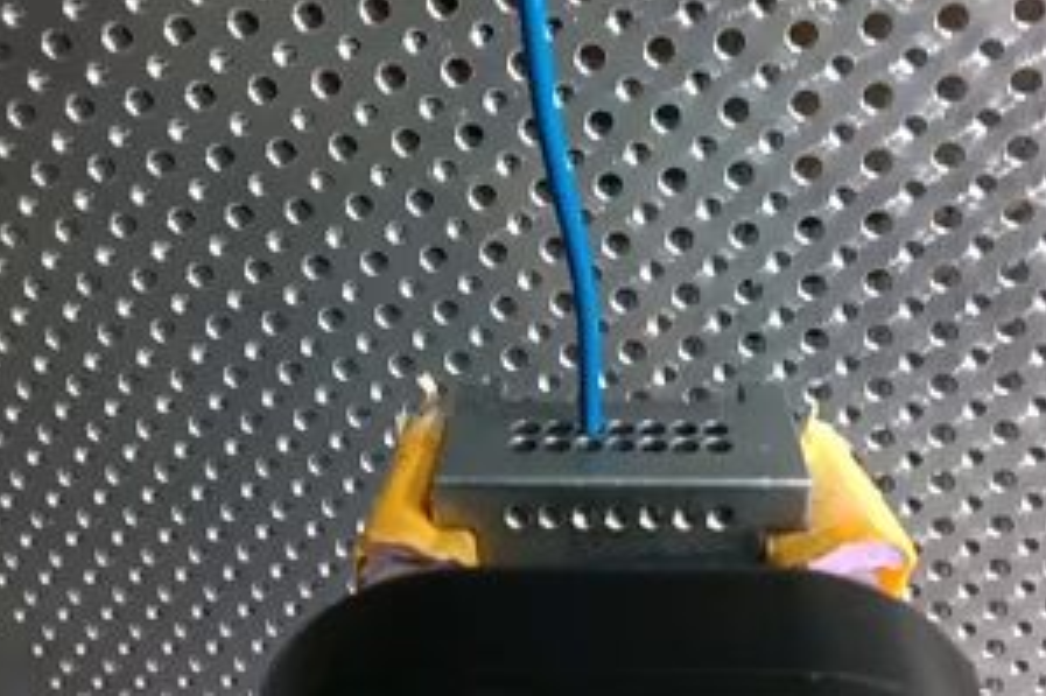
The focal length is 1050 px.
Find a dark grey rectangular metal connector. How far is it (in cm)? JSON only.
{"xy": [669, 491], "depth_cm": 11.9}
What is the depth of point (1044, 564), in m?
0.38
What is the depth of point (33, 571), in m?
0.43
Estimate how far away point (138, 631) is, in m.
0.44
